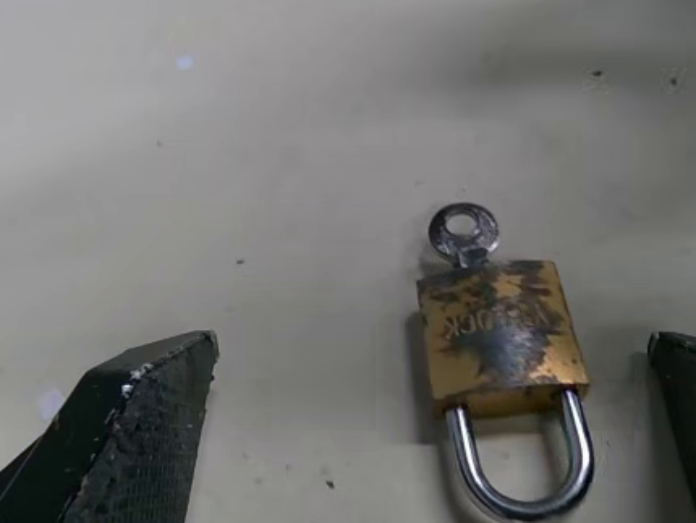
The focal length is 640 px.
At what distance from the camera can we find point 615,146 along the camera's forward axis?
121 mm

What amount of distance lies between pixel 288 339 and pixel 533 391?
4.1 cm

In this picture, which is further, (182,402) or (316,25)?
(316,25)

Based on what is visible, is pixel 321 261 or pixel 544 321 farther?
pixel 321 261

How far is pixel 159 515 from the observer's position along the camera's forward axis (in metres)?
0.078

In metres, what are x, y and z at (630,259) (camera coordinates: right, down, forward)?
(0.048, 0.000, 0.106)

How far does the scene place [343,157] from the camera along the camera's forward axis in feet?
0.425

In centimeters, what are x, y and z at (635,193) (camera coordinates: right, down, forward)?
(5.2, -1.2, 11.4)

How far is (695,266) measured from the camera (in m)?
0.104

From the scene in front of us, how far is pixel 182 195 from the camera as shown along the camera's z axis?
13.0 centimetres

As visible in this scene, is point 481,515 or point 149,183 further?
point 149,183

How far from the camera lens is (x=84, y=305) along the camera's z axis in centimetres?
11.7

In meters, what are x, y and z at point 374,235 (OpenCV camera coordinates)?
(0.005, -0.005, 0.117)

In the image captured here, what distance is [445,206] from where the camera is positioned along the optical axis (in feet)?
0.373

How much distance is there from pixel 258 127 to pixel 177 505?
0.082 m

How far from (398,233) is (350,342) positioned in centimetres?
2.3

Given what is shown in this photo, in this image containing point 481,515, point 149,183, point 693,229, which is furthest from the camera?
point 149,183

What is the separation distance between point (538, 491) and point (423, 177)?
0.204 feet

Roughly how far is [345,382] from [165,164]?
0.065 meters

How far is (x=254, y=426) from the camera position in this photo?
9.8 centimetres

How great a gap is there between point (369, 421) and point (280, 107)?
75 millimetres

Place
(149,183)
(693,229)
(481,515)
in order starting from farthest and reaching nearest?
1. (149,183)
2. (693,229)
3. (481,515)

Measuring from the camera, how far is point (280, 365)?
0.342 feet
